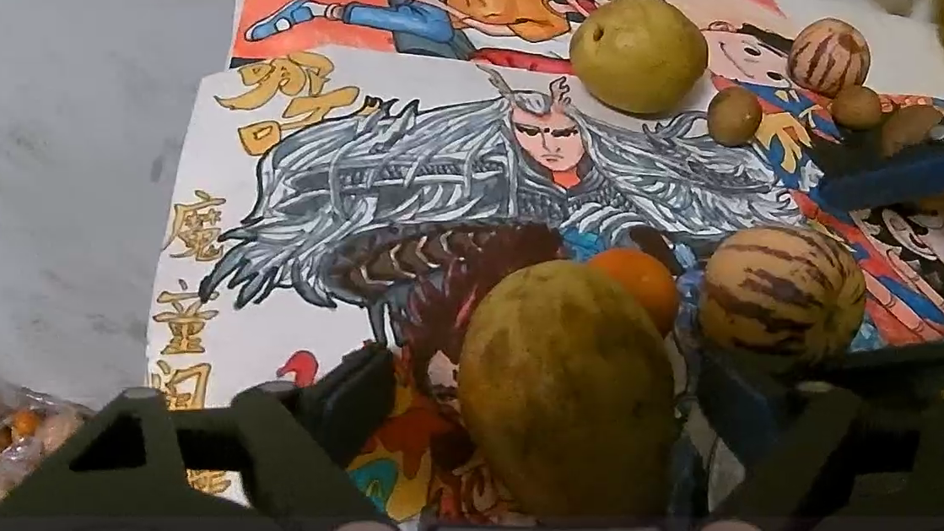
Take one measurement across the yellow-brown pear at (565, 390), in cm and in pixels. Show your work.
Real size ≈ 5.0 cm
Edges: (457, 392), (674, 389)
Apparent size = sqrt((674 - 457)^2 + (392 - 389)^2) = 217 px
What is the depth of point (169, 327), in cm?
14.2
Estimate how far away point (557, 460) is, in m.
0.126
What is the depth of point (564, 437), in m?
0.126
